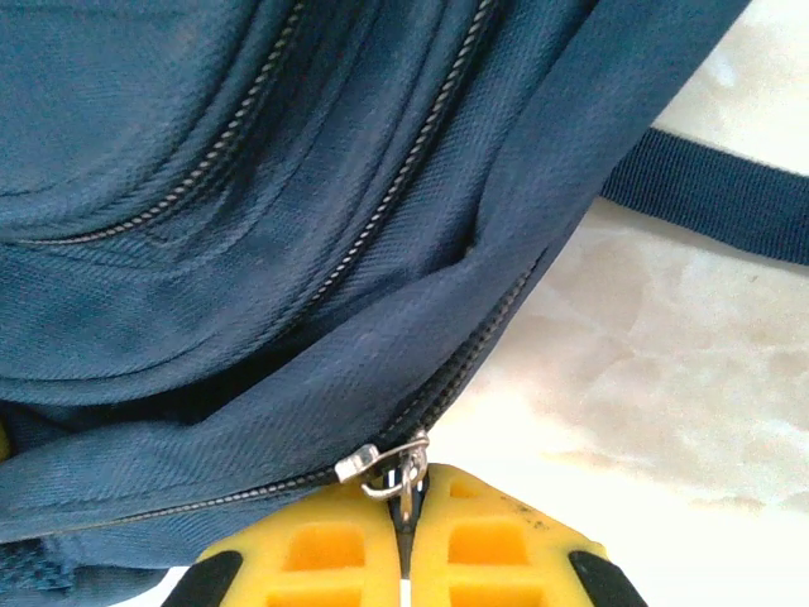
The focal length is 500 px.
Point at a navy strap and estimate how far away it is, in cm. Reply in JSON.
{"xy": [748, 205], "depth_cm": 13.0}
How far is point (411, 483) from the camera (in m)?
0.08
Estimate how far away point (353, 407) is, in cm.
8.2
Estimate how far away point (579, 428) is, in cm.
14.0
